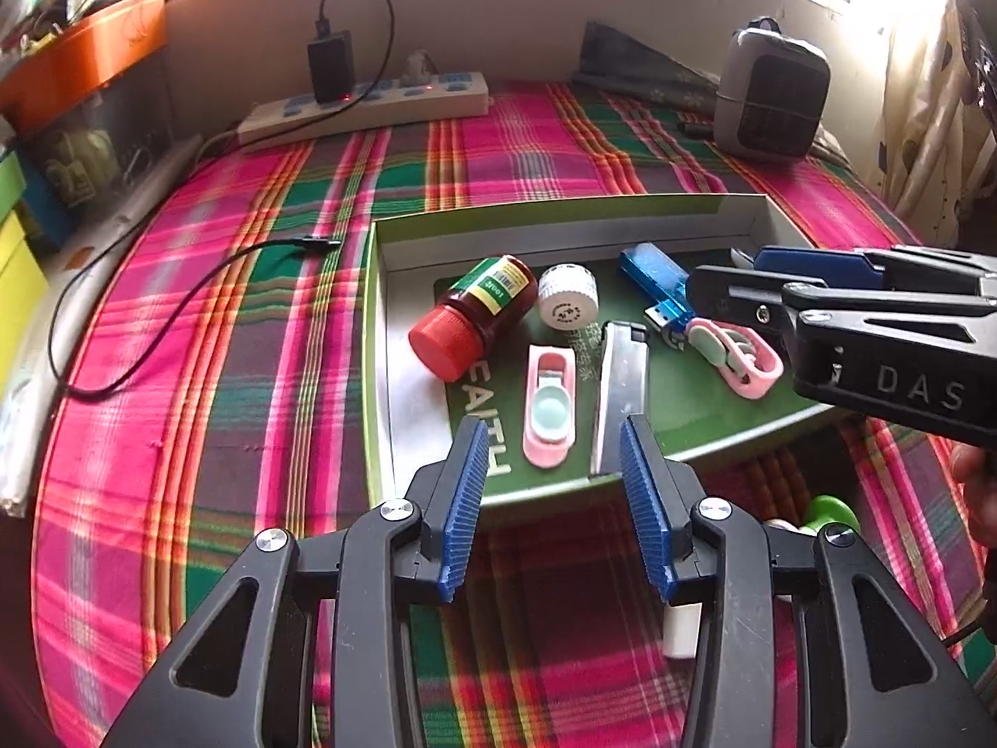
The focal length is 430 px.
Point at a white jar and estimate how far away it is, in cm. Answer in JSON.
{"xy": [567, 297], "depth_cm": 18.8}
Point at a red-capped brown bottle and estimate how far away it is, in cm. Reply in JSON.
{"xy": [476, 314], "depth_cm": 16.9}
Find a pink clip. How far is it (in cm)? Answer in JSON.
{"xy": [550, 404], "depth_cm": 15.2}
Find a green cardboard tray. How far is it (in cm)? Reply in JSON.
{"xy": [552, 210], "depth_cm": 22.1}
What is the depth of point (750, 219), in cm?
25.9
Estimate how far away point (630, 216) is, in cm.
23.6
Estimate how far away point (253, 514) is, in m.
0.13
